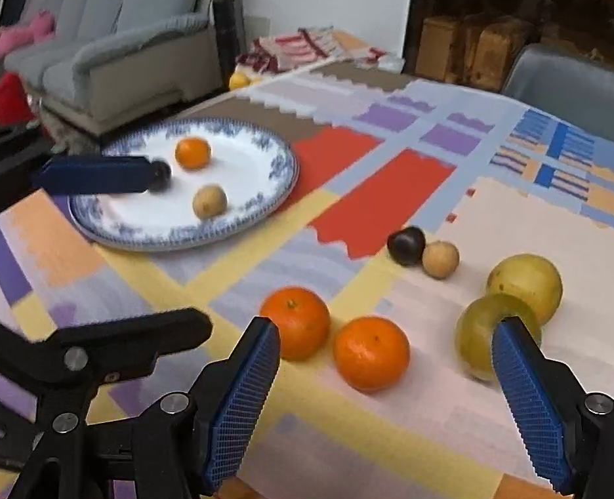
Q1. Estimate the camera's range to the spot at pixel <355, 283>. Give it in millimetres.
A1. About 272 millimeters from the camera.

Q2. depth of the spot at pixel <42, 219> relative to the spot at pixel <485, 376>, how much more
Give it in millimetres.
A2. The spot at pixel <42, 219> is farther by 130 millimeters.

Q3. camera distance: the spot at pixel <196, 305> less than the spot at pixel <448, 120>? Reply YES or NO.
A3. YES

Q4. What's the range from the camera to the spot at pixel <332, 372>? Give it in millimetres.
A4. It's about 221 millimeters away.

Q5. The spot at pixel <485, 376> is how far from the spot at pixel <42, 219>? Give it in millimetres.
A5. That's roughly 381 millimeters.

Q6. How far would I have to move to get from the spot at pixel <448, 120> to the spot at pixel <513, 21> in a straight line? Give it in millimetres.
A6. ~884 millimeters

Q7. Checking: how far is the spot at pixel <513, 21> from my camera right now? Give it in millimetres.
A7. Roughly 1008 millimeters from the viewpoint.

Q8. What is the direct line distance between the spot at pixel <332, 372> and the spot at pixel <355, 283>? Give it in millimetres.
A8. Approximately 72 millimeters.

